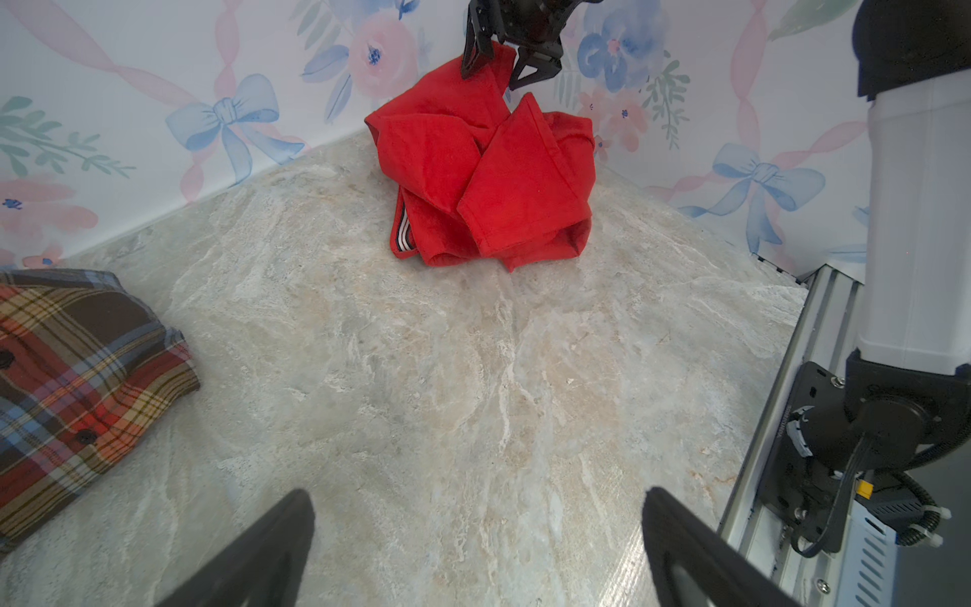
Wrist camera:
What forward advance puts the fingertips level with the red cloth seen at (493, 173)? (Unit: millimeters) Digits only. 397
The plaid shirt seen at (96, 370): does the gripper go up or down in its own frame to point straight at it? down
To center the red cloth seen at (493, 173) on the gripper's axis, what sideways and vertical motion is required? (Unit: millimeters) right 25, up 37
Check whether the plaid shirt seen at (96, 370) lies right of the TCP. No.
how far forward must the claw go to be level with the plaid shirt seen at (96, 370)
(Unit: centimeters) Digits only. 17.1
